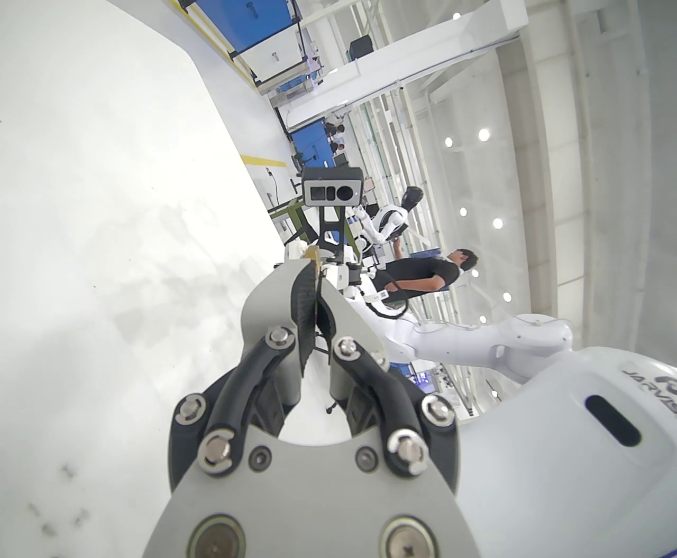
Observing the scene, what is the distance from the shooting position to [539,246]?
395.5 centimetres

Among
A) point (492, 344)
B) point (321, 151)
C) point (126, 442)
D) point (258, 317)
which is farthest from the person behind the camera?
point (321, 151)

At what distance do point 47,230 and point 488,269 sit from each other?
243.51 inches

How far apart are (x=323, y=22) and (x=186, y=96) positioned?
567.2 cm

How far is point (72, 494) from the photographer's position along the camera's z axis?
0.404ft

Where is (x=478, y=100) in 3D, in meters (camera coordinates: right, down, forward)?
(2.606, -2.983, 3.955)

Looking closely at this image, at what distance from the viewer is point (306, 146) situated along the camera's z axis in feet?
16.184

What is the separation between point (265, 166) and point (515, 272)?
4728mm

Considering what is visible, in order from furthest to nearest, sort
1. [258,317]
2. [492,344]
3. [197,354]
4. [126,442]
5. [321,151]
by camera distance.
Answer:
[321,151], [492,344], [197,354], [126,442], [258,317]

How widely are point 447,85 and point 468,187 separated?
186.2cm

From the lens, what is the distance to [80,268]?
0.179 meters

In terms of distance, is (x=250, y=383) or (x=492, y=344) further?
(x=492, y=344)

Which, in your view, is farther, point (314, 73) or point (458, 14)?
point (314, 73)

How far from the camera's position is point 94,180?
0.214 m

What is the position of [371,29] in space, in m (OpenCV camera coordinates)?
(0.917, -4.482, 4.225)

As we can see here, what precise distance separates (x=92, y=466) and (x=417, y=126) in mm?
6184

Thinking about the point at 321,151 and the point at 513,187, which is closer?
the point at 513,187

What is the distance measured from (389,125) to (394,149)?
0.485m

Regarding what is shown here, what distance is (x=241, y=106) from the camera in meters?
3.106

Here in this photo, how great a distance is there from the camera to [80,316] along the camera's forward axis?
0.550 ft

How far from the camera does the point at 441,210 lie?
540.0 cm

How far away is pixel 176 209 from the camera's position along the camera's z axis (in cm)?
31.5

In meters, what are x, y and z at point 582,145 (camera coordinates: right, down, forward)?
(3.432, -1.787, 3.015)
